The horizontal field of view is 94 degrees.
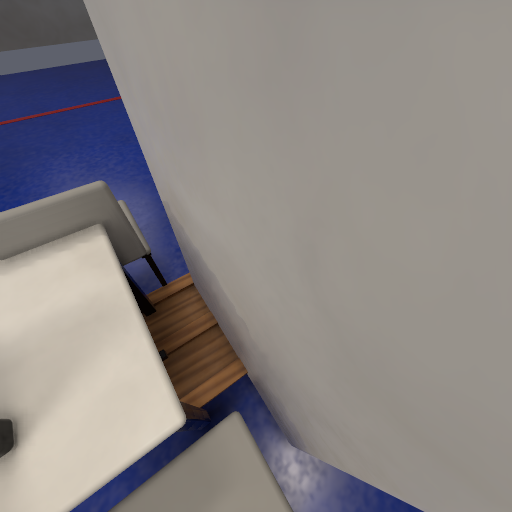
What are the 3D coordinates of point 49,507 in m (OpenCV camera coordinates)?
(-0.389, 0.474, 0.446)

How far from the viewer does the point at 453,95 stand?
0.276ft

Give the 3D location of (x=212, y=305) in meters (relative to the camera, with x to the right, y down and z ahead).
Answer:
(-0.207, 0.235, 1.125)

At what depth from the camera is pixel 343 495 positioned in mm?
1011

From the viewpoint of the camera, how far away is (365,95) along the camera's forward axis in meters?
0.11

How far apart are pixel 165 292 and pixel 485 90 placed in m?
1.48

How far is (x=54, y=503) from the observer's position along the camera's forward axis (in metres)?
0.45

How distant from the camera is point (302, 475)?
1.04m

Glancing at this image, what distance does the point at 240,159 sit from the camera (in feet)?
0.78

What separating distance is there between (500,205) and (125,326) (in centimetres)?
74.8

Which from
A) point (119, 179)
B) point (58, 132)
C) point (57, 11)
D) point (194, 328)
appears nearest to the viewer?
point (194, 328)

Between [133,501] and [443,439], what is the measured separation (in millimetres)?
851

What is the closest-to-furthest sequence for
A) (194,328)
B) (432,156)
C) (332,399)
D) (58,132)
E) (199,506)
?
(432,156), (332,399), (199,506), (194,328), (58,132)

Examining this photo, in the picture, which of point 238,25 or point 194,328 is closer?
point 238,25

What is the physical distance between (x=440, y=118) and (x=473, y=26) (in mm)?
25

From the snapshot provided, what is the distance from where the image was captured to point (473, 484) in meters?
0.17

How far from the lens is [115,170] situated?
2.27 metres

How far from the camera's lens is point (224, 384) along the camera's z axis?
1.13 m

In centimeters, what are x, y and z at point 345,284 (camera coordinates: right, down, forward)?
(7.1, 2.3, 18.7)

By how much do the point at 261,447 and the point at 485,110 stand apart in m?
1.38

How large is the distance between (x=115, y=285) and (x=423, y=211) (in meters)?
0.80

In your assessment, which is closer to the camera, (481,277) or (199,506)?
(481,277)

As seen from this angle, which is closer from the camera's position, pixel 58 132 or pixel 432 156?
pixel 432 156
